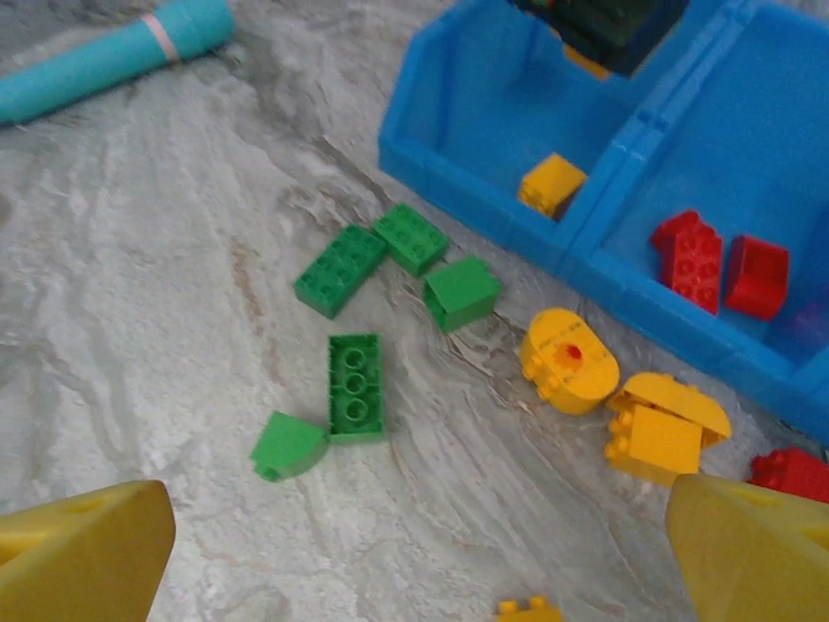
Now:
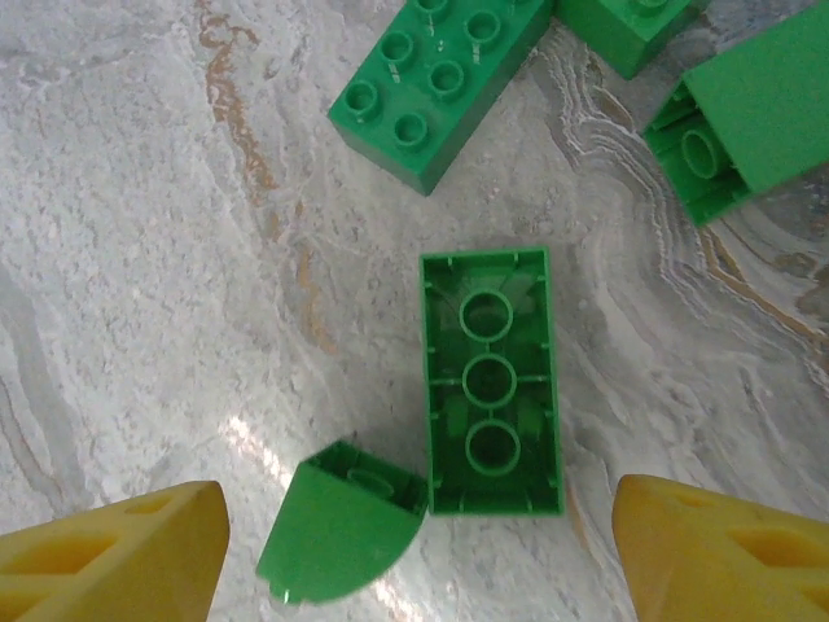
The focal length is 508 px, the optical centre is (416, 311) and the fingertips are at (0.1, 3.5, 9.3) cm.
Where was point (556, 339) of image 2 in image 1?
[384, 373]
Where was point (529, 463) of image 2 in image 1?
[370, 414]
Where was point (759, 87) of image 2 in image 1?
[451, 279]
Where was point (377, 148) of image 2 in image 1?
[312, 296]
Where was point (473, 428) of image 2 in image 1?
[348, 402]
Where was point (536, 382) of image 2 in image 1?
[375, 386]
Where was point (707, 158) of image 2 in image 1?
[437, 305]
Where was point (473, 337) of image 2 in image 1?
[348, 367]
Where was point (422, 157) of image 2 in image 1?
[331, 301]
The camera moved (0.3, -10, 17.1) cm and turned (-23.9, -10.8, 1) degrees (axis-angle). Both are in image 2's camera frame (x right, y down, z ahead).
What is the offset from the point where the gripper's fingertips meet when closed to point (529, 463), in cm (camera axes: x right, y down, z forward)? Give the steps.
In image 1: (370, 414)
Lens distortion: small
With the camera's turn undone = (370, 414) rotated by (23.9, 10.8, -1) degrees = (467, 198)
Shift in y = 198 - 463 = -265 px
Pixels from centre = 198 - 311 = -113 px
Depth = (focal length * move down - pixels from centre * move ahead) / shift = (508 * (-10) - (-113) * 17.1) / (-265) = (-5080 - (-1932.3)) / (-265) = -3147.7 / (-265) = 11.9 cm
Right of the camera = (x - centre x) * depth / focal length = (529 - 416) * 11.9 / 508 = 2.6 cm
Down from the camera = (y - centre y) * depth / focal length = (463 - 311) * 11.9 / 508 = 3.6 cm
From the fingertips = (right, down, depth) - fingertips = (2.6, 3.6, 11.9) - (0.1, 3.5, 9.3) = (2.5, 0.1, 2.6) cm
Would closing now pinch that exact spot? no
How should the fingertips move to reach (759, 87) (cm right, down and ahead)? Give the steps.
In image 1: (451, 279)
Lens distortion: small
With the camera's turn undone = (451, 279) rotated by (23.9, 10.8, -1) degrees = (559, 39)
Shift in x = 559 - 759 = -200 px
Pixels from centre = 559 - 416 = 143 px
Depth = (focal length * move right - pixels from centre * move ahead) / shift = (508 * 0.3 - 143 * 17.1) / (-200) = (152.4 - 2445.3) / (-200) = -2292.9 / (-200) = 11.5 cm
Right of the camera = (x - centre x) * depth / focal length = (759 - 416) * 11.5 / 508 = 7.8 cm
Down from the camera = (y - centre y) * depth / focal length = (87 - 311) * 11.5 / 508 = -5.1 cm
From the fingertips = (right, down, depth) - fingertips = (7.8, -5.1, 11.5) - (0.1, 3.5, 9.3) = (7.7, -8.6, 2.2) cm
Would closing now pinch that exact spot? no
